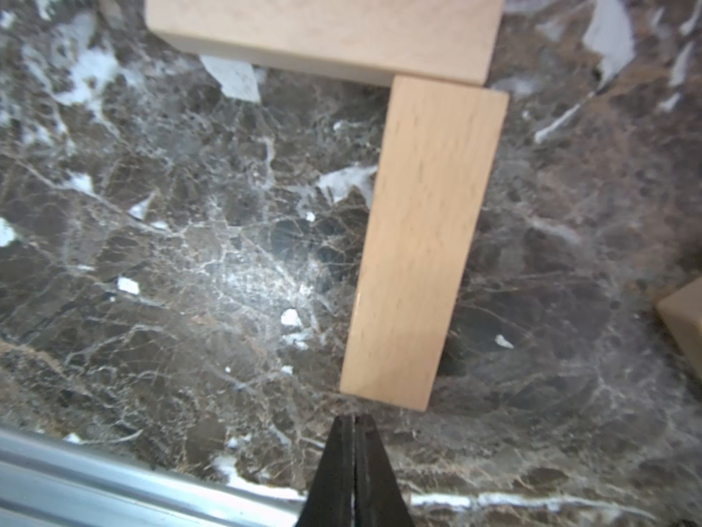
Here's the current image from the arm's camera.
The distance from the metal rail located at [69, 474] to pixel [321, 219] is 17 centimetres.
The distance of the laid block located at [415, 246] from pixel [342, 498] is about 6 centimetres.
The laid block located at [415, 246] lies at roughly 8 centimetres from the camera.
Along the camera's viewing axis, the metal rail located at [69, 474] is 14 centimetres out.
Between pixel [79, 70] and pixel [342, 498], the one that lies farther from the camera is pixel [79, 70].
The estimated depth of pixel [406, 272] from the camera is 9 centimetres.
